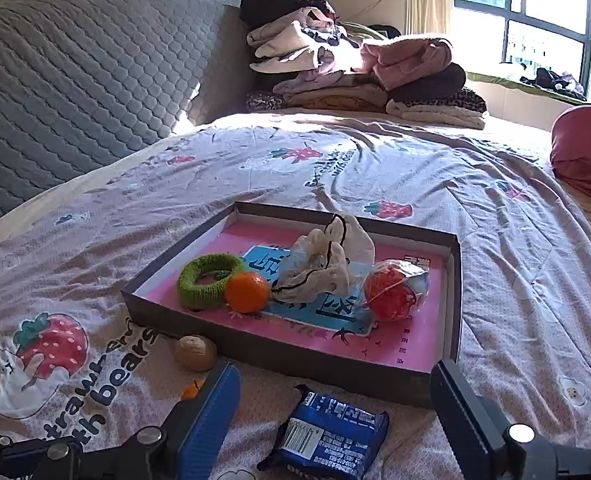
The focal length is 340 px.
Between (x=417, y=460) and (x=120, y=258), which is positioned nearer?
(x=417, y=460)

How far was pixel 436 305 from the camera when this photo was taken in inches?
11.81

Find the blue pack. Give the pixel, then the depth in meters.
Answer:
[327,444], 0.171 meters

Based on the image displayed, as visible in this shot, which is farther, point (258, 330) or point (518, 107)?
point (518, 107)

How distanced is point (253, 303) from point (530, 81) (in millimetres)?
3096

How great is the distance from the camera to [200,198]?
21.88 inches

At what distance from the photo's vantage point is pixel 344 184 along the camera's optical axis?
57.8 centimetres

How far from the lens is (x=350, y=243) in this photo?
31.6cm

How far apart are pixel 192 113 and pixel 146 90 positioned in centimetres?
23.3

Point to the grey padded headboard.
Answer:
(36, 95)

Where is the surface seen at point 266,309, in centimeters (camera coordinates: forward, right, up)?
(31.1, -2.8, -6.3)

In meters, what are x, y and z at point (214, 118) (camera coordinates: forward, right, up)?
(1.257, -0.325, 0.477)

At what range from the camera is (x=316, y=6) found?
1.259m

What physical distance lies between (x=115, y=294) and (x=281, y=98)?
122.6 centimetres

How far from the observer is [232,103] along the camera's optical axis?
52.52 inches

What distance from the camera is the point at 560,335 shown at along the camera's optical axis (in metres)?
0.245

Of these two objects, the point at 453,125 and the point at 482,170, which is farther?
the point at 453,125

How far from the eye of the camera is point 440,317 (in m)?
0.284

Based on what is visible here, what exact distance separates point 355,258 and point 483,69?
2.962 metres
